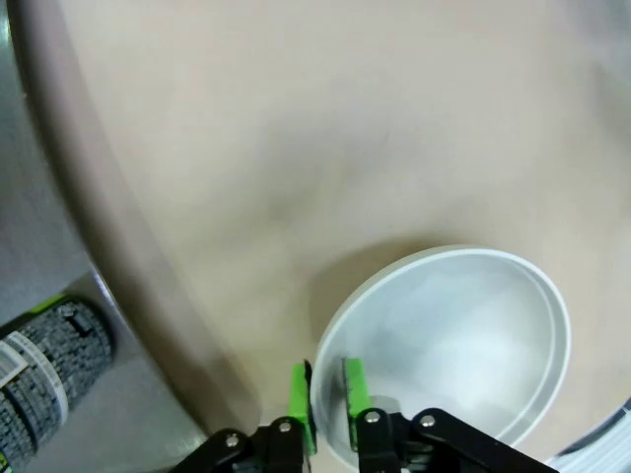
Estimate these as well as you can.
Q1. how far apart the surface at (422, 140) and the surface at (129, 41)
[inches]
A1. 5.4

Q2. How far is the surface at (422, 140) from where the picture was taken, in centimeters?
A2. 15.0

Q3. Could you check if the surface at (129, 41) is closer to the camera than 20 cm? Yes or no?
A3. yes

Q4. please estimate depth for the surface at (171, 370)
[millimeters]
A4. 163

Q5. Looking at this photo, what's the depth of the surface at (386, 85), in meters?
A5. 0.142

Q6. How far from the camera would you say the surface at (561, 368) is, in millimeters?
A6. 134

